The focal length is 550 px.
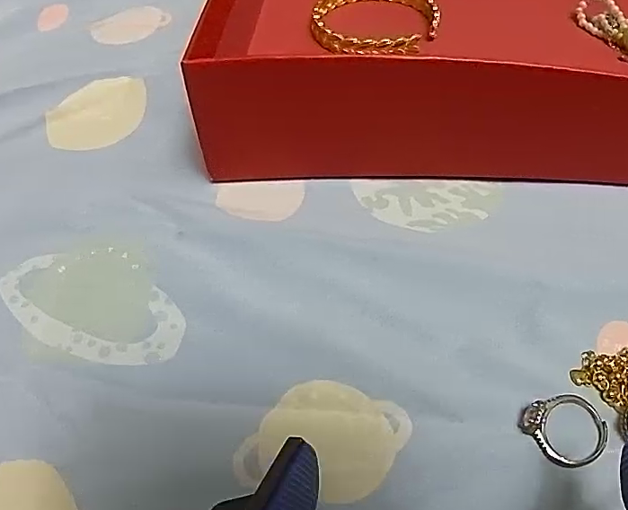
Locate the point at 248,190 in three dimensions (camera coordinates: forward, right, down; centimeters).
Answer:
(18.5, -2.2, -2.1)

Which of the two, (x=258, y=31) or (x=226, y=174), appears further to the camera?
(x=258, y=31)

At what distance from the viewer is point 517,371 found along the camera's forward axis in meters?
0.143

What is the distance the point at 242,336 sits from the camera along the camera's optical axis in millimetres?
155

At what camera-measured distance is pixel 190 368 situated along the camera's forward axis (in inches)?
5.92

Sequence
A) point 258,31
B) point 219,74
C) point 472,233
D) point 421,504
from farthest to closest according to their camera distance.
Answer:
point 258,31 → point 472,233 → point 219,74 → point 421,504

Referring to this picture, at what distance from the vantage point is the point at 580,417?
134mm

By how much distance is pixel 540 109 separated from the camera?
6.07 inches

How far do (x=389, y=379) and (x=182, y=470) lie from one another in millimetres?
61

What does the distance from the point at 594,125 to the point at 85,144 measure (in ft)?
0.603

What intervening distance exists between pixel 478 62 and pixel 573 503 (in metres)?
0.122

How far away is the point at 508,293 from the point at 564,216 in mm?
39

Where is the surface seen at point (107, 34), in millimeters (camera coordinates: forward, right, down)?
(248, -108, -107)

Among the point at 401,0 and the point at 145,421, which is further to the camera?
the point at 401,0

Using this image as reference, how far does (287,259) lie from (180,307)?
0.035 metres

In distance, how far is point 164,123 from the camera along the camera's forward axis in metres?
0.207

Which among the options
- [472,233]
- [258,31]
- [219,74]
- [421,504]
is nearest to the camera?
[421,504]

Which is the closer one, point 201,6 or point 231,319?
point 231,319

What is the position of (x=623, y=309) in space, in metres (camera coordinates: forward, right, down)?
(0.152, 0.095, 0.016)

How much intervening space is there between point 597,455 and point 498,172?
98mm

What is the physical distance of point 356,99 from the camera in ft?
0.515

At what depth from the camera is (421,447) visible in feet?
0.438

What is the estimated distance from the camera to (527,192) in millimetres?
180
